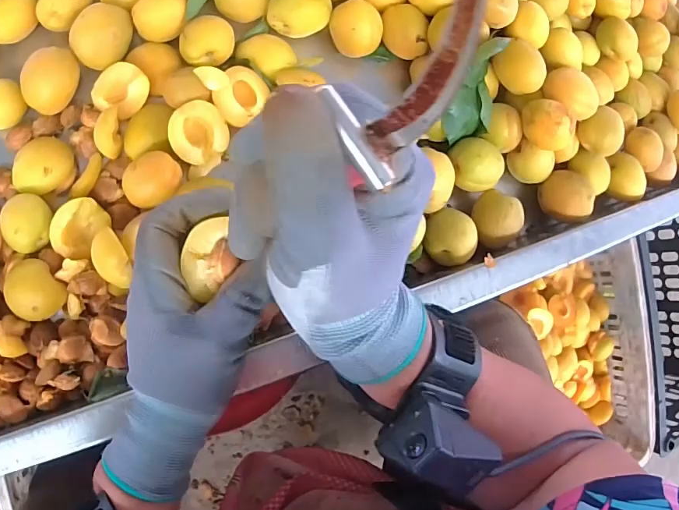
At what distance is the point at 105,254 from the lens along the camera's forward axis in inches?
11.24

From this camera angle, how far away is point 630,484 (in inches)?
8.17

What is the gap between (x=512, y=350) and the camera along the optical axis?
33.0 cm

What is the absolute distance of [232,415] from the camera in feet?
1.546

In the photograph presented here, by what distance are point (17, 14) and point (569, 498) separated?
0.509 m

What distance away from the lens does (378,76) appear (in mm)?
395

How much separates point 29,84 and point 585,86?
0.439m

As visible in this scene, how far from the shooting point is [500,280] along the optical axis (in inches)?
13.52

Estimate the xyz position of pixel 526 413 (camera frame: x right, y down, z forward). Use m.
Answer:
(0.109, 0.088, 0.249)

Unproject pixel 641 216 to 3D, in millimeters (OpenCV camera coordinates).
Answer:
(288, -45, 392)

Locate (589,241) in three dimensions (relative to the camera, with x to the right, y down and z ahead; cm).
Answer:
(21.3, -1.7, 37.0)

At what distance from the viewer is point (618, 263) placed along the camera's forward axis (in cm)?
64.3

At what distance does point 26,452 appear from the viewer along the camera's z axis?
24.7cm

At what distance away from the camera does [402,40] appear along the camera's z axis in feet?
1.195

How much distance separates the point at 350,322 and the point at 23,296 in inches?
9.10
